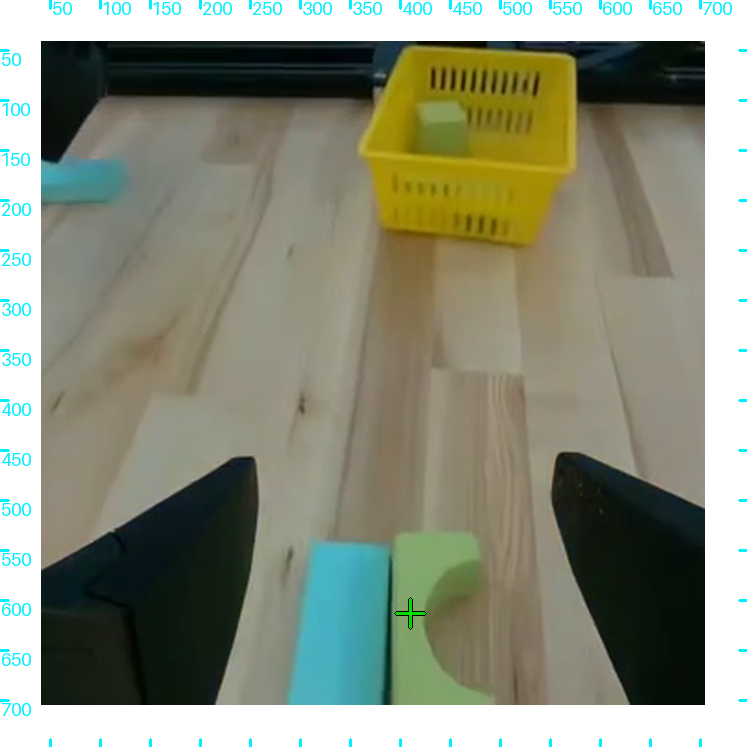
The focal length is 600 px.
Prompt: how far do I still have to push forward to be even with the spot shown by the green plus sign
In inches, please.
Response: 2.0

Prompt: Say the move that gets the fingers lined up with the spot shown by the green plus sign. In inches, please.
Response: 0.3 to the right and 3.0 down

